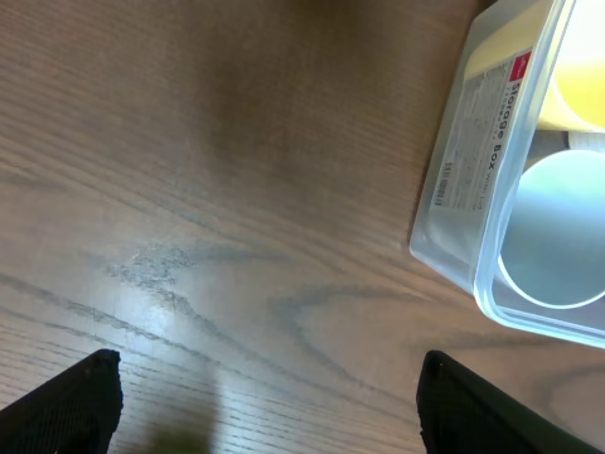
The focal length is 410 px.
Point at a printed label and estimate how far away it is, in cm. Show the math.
Location: (478, 136)
Edge pixels: (458, 210), (498, 64)
Span in pixels = √((498 - 458)² + (210 - 64)²) = 151 px
Real span ≈ 7.6 cm
Depth = focal length × real span / span in pixels = 410 × 7.6 / 151 = 20.6 cm
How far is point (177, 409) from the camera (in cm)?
27.6
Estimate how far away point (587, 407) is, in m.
0.311
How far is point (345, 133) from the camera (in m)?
0.262
